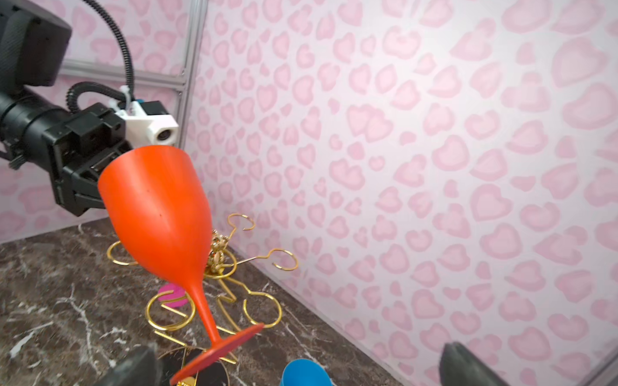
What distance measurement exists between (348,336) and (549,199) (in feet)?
1.80

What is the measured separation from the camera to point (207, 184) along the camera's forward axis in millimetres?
988

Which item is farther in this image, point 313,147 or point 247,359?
point 313,147

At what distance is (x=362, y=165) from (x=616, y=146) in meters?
0.44

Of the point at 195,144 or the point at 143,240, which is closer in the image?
the point at 143,240

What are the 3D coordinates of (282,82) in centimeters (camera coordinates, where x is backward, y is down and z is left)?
(-79.4, -28.1, 7.3)

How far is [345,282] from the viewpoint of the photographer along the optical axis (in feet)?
2.62

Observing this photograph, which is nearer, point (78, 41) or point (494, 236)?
point (494, 236)

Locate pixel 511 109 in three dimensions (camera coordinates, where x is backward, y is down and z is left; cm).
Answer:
(-57.5, -15.0, -38.7)

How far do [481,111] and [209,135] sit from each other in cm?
75.8

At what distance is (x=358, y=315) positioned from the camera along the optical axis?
2.604 ft

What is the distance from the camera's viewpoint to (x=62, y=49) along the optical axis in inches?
10.62

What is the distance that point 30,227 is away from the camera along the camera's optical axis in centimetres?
74.6

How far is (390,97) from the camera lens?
674 mm

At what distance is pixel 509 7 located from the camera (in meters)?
0.55

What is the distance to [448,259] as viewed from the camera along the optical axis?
668mm

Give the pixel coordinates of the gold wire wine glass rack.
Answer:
(217, 257)

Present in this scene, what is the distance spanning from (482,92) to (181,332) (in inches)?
30.82
